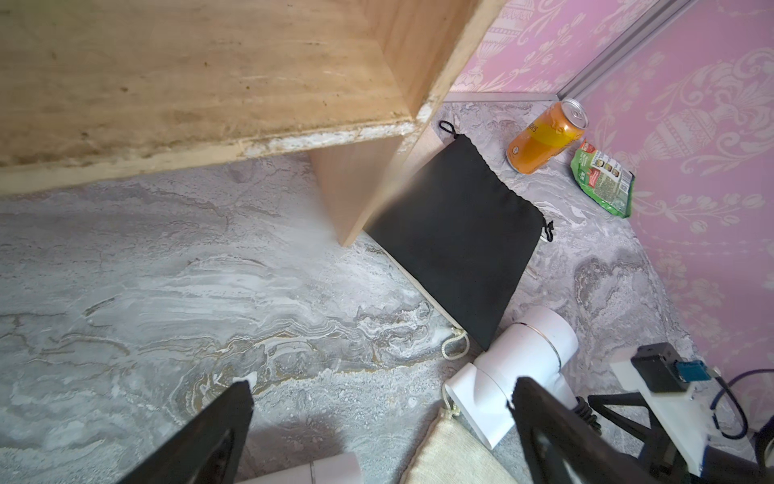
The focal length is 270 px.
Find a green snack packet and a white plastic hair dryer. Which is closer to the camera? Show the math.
Green snack packet: pixel (606, 180), depth ~ 54.7 cm
White plastic hair dryer: pixel (536, 347), depth ~ 31.2 cm
Comparison: 31.2 < 54.7
Closer: white plastic hair dryer
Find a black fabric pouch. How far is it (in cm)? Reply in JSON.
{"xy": [458, 229], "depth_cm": 38.6}
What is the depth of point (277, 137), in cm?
12.1
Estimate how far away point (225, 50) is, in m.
0.125
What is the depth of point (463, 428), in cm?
30.7
